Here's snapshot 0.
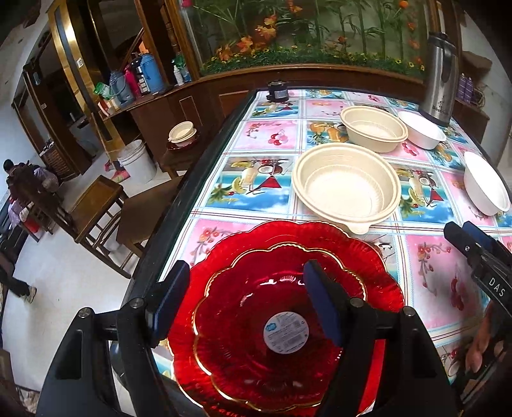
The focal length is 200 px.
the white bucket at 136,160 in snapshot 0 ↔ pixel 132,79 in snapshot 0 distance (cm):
77.1
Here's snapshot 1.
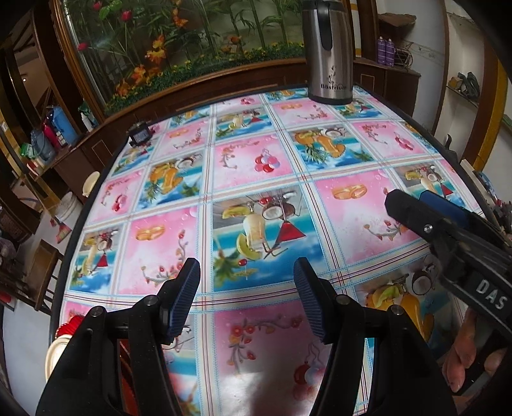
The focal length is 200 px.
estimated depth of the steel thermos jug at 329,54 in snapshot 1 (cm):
31.3
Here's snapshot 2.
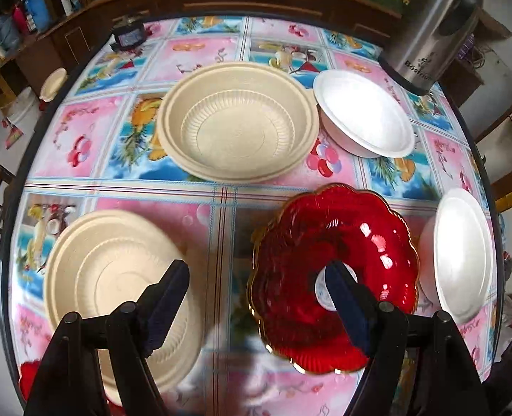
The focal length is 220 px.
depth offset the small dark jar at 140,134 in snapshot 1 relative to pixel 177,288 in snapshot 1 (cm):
37.2
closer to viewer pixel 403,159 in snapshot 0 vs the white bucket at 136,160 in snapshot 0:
pixel 403,159 in snapshot 0
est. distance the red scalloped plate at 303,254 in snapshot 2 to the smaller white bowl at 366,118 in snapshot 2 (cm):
19.1
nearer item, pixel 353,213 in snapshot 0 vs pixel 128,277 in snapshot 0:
pixel 353,213 in snapshot 0
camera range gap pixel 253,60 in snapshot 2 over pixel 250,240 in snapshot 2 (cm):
8.2
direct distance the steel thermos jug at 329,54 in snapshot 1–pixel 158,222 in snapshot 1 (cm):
49.2
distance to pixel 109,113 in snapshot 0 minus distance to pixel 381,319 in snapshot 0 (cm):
128.0
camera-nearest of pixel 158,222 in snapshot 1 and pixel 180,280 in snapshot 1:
pixel 180,280 in snapshot 1
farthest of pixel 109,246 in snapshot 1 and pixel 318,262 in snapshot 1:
pixel 109,246 in snapshot 1
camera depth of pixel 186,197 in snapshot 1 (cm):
29.7
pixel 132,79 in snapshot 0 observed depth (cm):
125.9
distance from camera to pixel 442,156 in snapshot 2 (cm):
25.5
